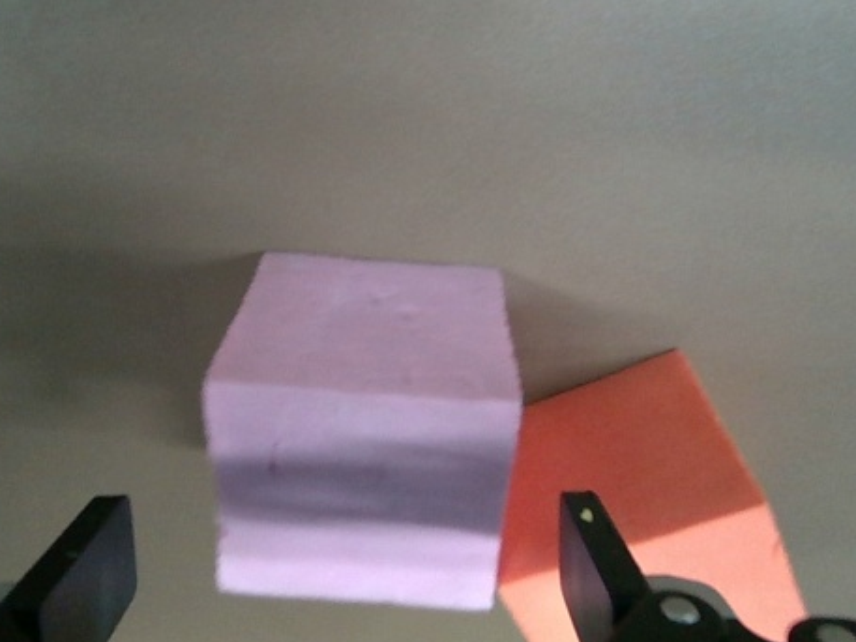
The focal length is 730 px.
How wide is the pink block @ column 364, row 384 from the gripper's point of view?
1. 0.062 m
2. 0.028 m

1. 0.062 m

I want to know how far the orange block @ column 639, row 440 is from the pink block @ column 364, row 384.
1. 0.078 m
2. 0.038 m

1. 0.078 m

